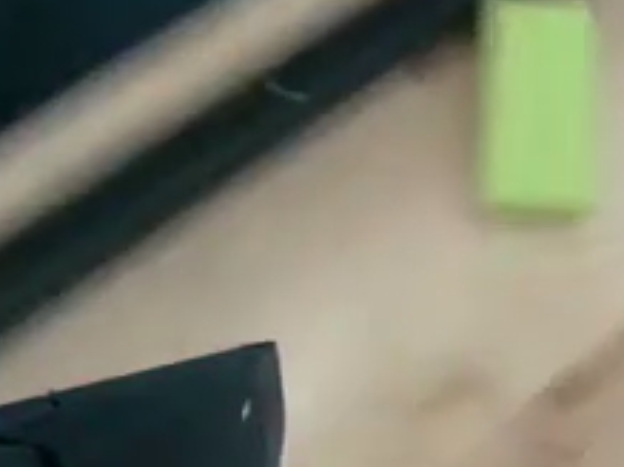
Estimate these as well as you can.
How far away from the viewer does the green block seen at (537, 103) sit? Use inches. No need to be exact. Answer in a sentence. From where the picture was taken, the green block seen at (537, 103) is about 10 in away.
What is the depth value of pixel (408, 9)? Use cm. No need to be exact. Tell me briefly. In camera coordinates, pixel (408, 9) has a depth of 26 cm.
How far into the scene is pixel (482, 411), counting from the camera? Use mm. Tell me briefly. The depth of pixel (482, 411) is 238 mm.
